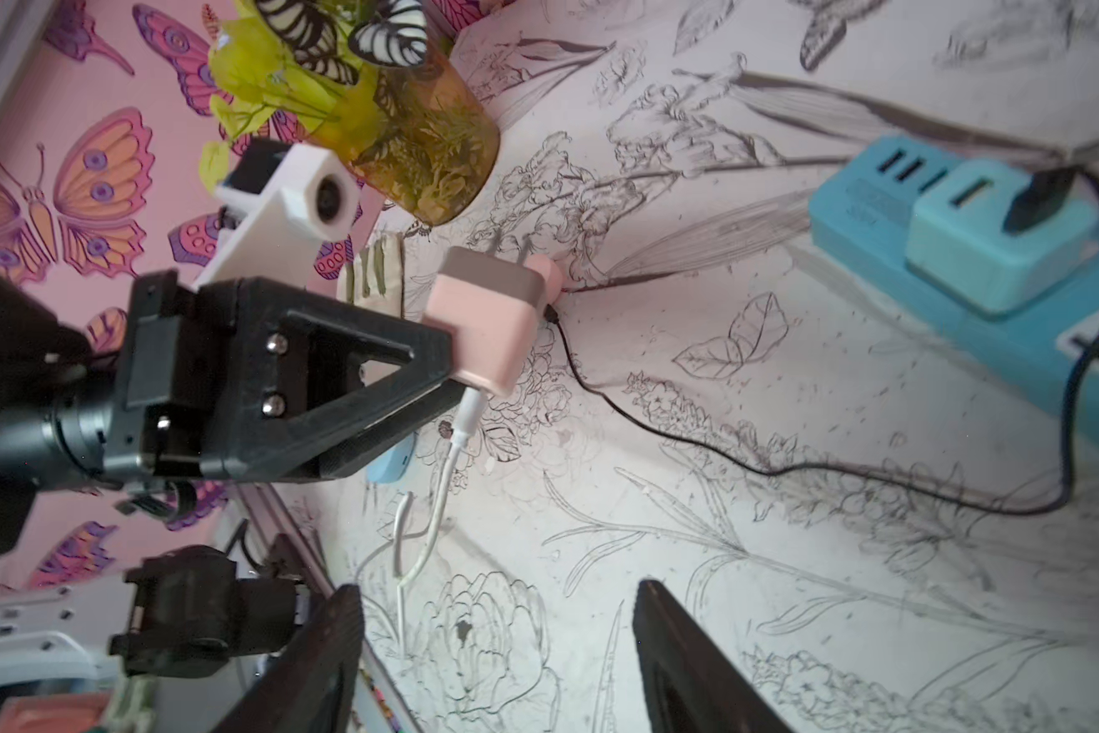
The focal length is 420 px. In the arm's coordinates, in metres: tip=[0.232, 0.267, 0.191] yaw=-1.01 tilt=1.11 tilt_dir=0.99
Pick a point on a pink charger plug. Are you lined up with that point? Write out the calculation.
Pink charger plug: at (486, 325)
Where the gripper would land if it went straight down: (722, 611)
Gap right in the picture ≈ -0.017 m
Gap up in the picture ≈ 0.085 m
Picture right, in the arm's axes = (cos(yaw), sin(yaw)) = (cos(-1.01), sin(-1.01)) = (0.532, -0.847)
Picture up, in the arm's axes = (-sin(yaw), cos(yaw)) = (0.847, 0.532)
Move = gap right × picture right + gap up × picture up = -0.017 × (0.532, -0.847) + 0.085 × (0.847, 0.532) = (0.063, 0.060) m
New position = tip + move = (0.232, 0.267) + (0.063, 0.060) = (0.295, 0.327) m
Length of the move = √(0.063² + 0.060²) = 0.087 m
Lined up (within 0.02 m)? 0.087 ≥ 0.02, so no
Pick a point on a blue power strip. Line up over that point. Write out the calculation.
Blue power strip: at (889, 261)
Where the gripper would land if it went straight down: (722, 611)
Gap right in the picture ≈ 0.110 m
Gap up in the picture ≈ 0.133 m
Picture right, in the arm's axes = (cos(yaw), sin(yaw)) = (cos(-1.01), sin(-1.01)) = (0.532, -0.847)
Picture up, in the arm's axes = (-sin(yaw), cos(yaw)) = (0.847, 0.532)
Move = gap right × picture right + gap up × picture up = 0.110 × (0.532, -0.847) + 0.133 × (0.847, 0.532) = (0.171, -0.022) m
New position = tip + move = (0.232, 0.267) + (0.171, -0.022) = (0.403, 0.245) m
Length of the move = √(0.171² + (-0.022)²) = 0.172 m
Lined up already (within 0.02 m)? 0.172 ≥ 0.02, so no
